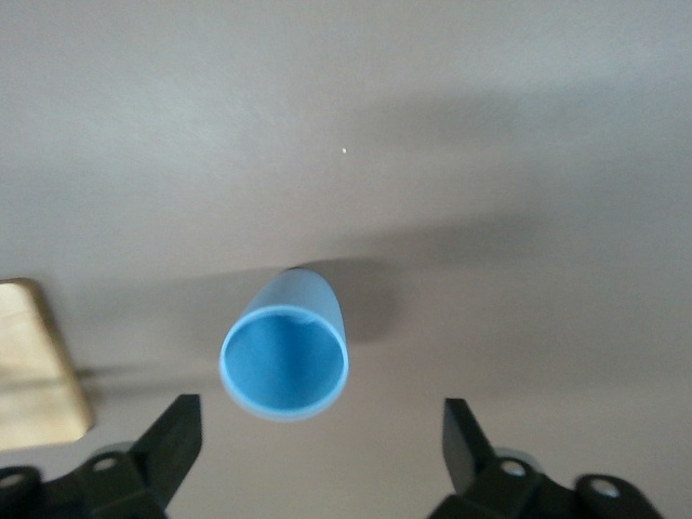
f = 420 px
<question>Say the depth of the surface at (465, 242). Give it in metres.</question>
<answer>It's 0.339 m away.</answer>
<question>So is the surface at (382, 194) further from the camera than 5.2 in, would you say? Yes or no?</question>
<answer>yes</answer>
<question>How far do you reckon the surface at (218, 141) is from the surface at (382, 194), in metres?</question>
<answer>Somewhere around 0.129 m.</answer>
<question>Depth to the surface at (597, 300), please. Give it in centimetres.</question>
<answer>Depth: 35.7 cm.</answer>
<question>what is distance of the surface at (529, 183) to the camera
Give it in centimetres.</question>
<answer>Roughly 32.5 cm from the viewpoint.</answer>
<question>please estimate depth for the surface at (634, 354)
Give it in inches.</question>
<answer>Roughly 14.8 in from the viewpoint.</answer>
